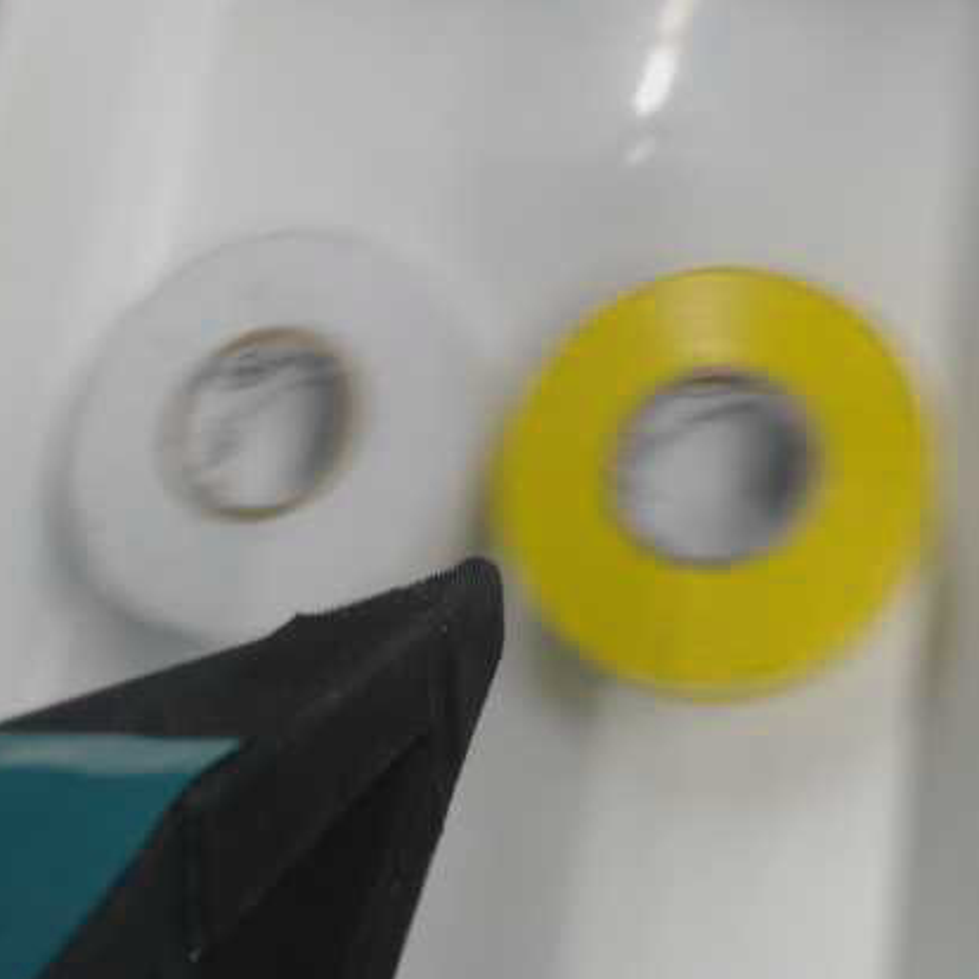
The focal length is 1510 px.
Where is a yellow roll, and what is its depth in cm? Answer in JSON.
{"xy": [679, 627], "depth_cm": 24.7}
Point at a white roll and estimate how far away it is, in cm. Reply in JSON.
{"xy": [282, 429], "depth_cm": 28.7}
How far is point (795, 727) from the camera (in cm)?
26.3
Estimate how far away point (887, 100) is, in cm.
29.7
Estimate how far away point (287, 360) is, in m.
0.277
